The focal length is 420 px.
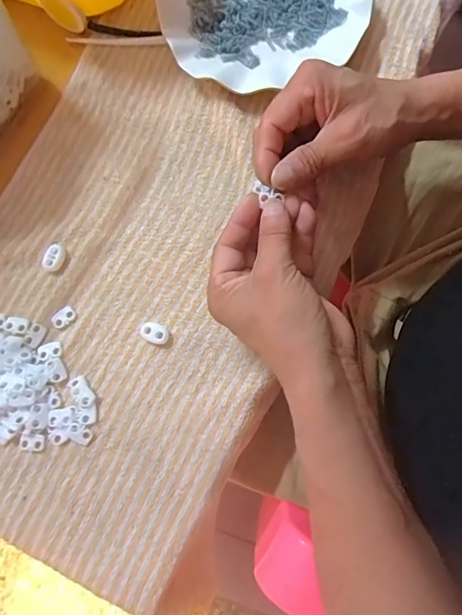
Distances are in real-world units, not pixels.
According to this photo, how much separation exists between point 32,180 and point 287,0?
0.278 metres

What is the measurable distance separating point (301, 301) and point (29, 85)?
32.9cm

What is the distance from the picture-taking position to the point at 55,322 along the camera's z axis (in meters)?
0.351

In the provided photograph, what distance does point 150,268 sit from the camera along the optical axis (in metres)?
0.350

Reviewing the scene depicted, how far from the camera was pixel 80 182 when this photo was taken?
1.221 ft

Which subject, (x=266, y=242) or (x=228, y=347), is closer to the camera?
(x=266, y=242)

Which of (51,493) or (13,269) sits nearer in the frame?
(51,493)

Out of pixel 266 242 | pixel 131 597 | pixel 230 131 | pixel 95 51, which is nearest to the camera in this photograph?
pixel 266 242

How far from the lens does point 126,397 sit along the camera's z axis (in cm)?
33.6

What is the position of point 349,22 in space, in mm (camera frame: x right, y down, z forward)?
(107, -253, 346)

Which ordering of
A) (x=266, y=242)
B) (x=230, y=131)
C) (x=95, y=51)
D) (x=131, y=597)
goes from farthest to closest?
(x=95, y=51), (x=230, y=131), (x=131, y=597), (x=266, y=242)

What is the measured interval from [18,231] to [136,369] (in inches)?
6.07

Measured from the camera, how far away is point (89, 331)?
0.349 m

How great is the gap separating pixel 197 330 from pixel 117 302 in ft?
0.229

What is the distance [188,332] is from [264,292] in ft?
0.334

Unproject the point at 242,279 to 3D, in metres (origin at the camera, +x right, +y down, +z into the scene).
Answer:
(0.010, -0.019, 0.280)

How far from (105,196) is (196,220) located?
8.3 centimetres

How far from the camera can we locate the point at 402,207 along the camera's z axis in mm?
408

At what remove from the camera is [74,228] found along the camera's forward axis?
36.5 centimetres

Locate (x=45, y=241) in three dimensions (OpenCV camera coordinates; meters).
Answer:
(-0.150, -0.056, 0.363)

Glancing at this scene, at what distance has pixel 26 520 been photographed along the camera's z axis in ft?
1.093

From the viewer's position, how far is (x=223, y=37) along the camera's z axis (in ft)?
1.196

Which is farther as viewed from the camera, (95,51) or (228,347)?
(95,51)
